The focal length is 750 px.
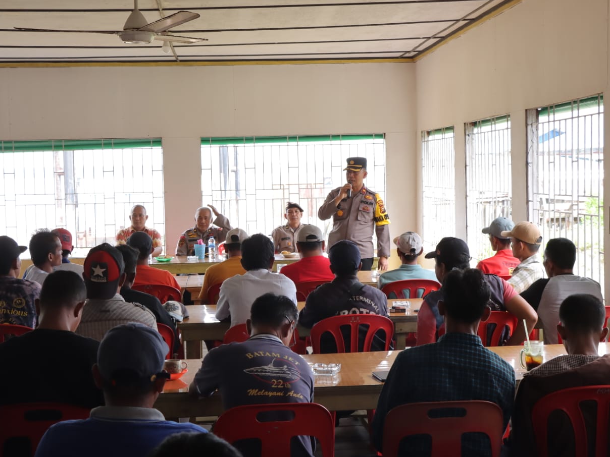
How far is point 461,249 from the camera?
12.7ft

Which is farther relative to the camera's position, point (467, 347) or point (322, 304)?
point (322, 304)

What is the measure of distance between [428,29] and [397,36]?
456mm

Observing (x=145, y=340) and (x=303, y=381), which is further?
(x=303, y=381)

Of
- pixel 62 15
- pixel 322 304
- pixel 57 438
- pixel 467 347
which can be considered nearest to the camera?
pixel 57 438

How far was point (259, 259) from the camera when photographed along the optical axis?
4368 mm

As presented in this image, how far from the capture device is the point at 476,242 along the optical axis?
8.17 metres

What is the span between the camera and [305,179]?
1039 centimetres

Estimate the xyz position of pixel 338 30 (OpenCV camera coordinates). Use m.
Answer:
(0.36, -2.10, 8.02)

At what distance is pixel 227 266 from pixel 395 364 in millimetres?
3070

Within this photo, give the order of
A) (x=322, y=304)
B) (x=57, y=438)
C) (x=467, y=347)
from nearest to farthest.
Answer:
1. (x=57, y=438)
2. (x=467, y=347)
3. (x=322, y=304)

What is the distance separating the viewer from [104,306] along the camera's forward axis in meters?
3.29

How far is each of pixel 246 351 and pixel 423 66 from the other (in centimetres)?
790

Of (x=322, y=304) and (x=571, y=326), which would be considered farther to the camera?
(x=322, y=304)

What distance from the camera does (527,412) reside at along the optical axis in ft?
8.18

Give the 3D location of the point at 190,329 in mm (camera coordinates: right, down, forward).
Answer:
(-680, 599, 4436)

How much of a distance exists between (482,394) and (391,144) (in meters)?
8.12

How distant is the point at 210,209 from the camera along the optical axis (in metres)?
8.46

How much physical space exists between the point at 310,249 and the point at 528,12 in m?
2.89

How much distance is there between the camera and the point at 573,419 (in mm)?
2387

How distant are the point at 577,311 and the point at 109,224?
27.5 ft

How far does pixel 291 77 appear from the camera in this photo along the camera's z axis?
33.1 feet

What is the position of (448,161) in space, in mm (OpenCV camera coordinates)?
(1734, -814, 9156)
